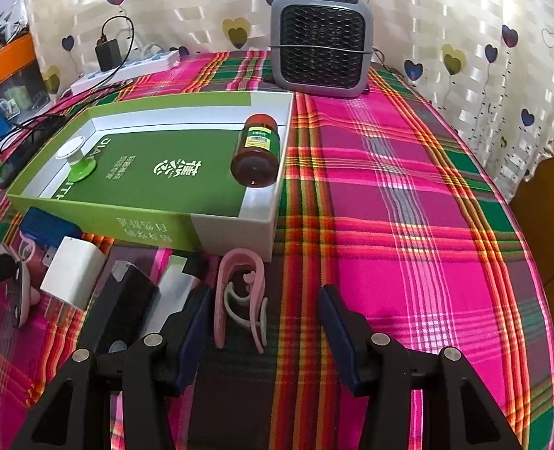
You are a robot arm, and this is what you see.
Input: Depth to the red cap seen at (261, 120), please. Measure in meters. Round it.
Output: 0.18 m
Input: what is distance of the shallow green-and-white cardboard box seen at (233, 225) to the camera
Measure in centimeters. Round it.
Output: 12 cm
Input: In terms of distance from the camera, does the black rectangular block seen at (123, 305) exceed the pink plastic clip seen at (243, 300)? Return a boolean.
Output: false
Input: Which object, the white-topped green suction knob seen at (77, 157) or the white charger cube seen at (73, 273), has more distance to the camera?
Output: the white-topped green suction knob
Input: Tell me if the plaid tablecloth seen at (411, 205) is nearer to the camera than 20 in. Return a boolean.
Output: true
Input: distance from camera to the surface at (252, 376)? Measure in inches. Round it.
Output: 4 in
